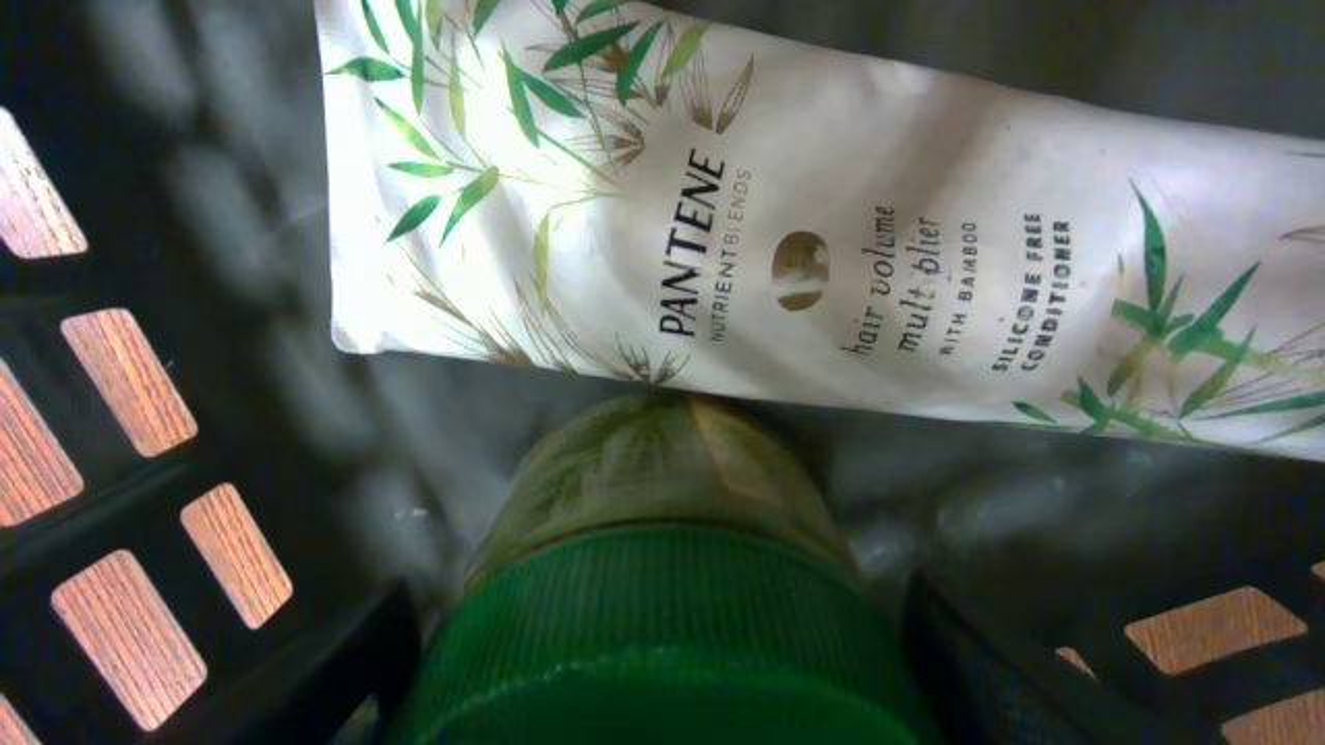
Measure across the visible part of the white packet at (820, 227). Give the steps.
True size ≈ 5.8 cm
Edge pixels: (801, 401), (841, 53)
Size in pixels = √((841 - 801)² + (401 - 53)²) = 350 px
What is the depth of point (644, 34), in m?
0.102
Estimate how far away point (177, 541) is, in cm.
11.2
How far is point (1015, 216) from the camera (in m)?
0.096
